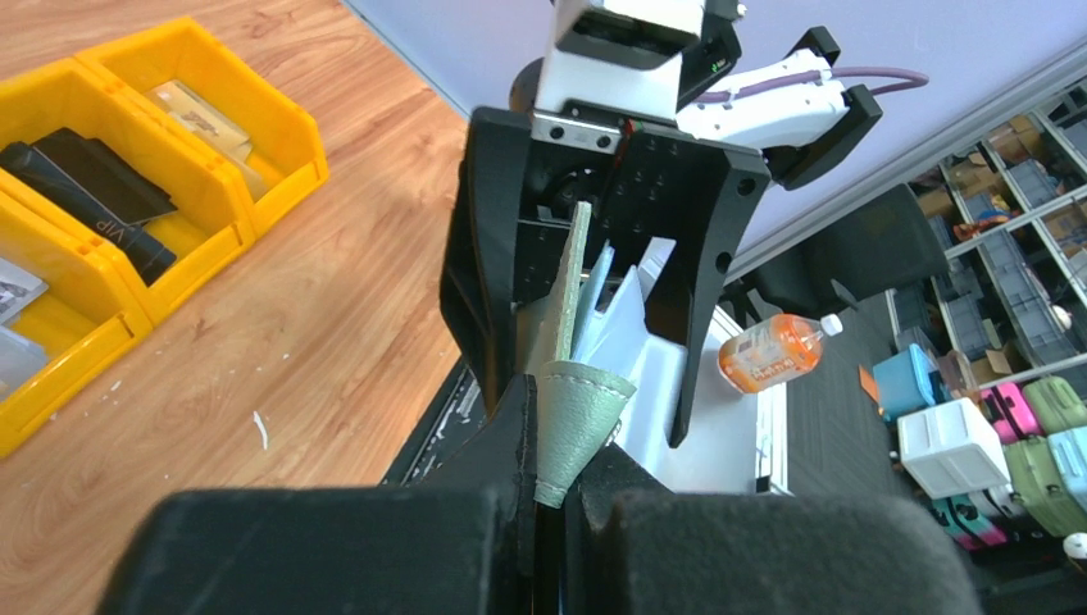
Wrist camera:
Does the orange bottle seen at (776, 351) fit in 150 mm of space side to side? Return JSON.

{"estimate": true}

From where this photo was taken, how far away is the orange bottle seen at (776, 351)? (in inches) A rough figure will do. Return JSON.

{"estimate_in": 36}

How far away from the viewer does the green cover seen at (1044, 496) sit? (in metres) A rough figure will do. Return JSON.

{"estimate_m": 3.24}

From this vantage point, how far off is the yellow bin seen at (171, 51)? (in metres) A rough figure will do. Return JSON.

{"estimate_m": 0.51}

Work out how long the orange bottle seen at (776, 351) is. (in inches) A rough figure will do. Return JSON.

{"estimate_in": 8}

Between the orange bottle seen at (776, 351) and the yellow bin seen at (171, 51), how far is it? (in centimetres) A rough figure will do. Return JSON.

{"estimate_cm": 88}

